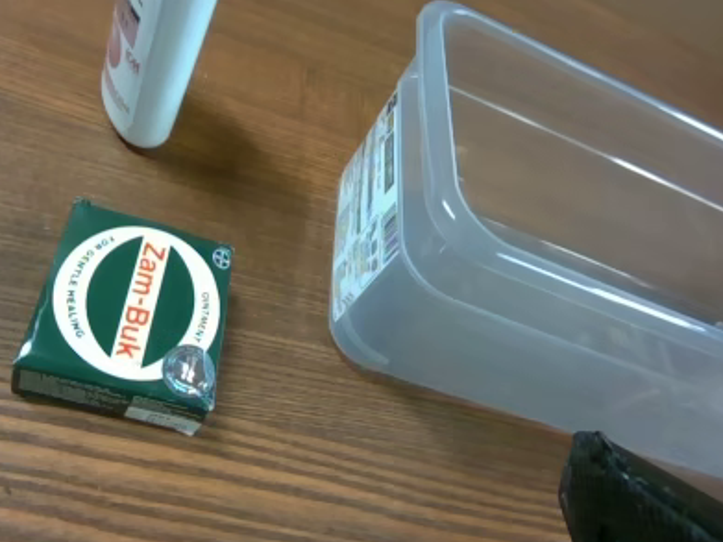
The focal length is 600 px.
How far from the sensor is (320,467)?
222 mm

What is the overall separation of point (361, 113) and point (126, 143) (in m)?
0.144

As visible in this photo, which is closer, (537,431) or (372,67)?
(537,431)

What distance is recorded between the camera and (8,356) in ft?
0.608

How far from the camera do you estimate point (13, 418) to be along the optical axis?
17.7cm

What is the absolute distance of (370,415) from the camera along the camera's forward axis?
245 mm

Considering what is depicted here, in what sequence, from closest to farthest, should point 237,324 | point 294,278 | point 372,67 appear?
1. point 237,324
2. point 294,278
3. point 372,67

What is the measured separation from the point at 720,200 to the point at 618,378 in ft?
0.472

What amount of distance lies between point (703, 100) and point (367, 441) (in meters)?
0.551

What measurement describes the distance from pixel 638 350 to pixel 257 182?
0.558 feet

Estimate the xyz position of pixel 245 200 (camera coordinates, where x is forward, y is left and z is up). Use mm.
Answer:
(272, 54, 32)

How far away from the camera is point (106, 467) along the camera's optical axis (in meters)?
0.184

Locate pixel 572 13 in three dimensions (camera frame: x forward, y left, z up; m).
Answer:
(0.593, -0.198, 0.245)

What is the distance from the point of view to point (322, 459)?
0.224 metres

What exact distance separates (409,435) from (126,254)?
5.22 inches

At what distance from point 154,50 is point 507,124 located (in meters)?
0.157

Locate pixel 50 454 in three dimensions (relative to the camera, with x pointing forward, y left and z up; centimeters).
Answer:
(17.8, 9.7, -5.8)

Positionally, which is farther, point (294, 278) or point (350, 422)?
point (294, 278)

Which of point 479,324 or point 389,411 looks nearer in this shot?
point 479,324

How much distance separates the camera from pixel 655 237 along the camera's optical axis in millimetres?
349

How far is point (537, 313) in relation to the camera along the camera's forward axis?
0.202 metres

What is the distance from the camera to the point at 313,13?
384mm

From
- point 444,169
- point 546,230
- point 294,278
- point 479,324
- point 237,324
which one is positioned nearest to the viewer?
point 444,169
